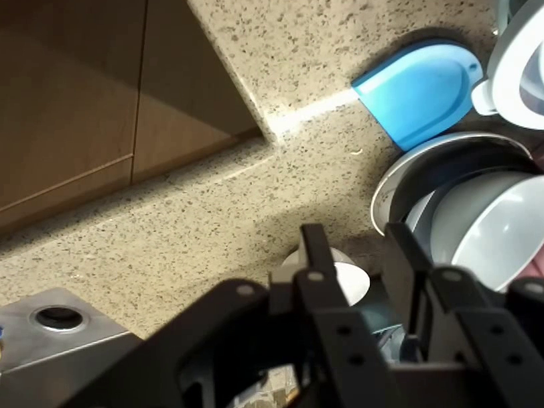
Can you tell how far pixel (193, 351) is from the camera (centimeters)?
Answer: 9.7 cm
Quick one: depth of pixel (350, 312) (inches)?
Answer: 4.1 in
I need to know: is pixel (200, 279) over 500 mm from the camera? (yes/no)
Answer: yes
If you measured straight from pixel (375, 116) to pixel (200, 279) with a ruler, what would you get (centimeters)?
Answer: 32.8 cm
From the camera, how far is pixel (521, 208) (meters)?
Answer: 0.498 m
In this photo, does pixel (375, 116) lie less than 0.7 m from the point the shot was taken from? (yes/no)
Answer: yes
